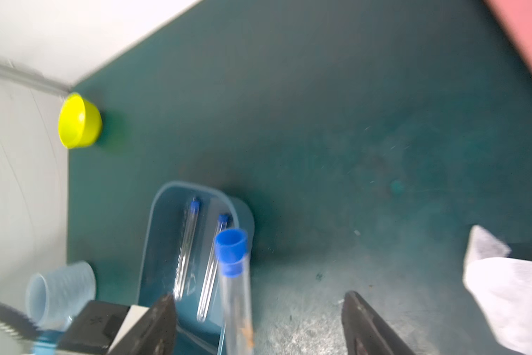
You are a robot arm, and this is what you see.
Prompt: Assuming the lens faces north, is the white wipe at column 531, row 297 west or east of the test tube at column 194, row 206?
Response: east

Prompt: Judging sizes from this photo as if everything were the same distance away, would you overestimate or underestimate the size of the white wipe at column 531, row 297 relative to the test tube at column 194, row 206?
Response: overestimate

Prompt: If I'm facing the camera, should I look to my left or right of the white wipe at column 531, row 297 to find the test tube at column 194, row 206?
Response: right

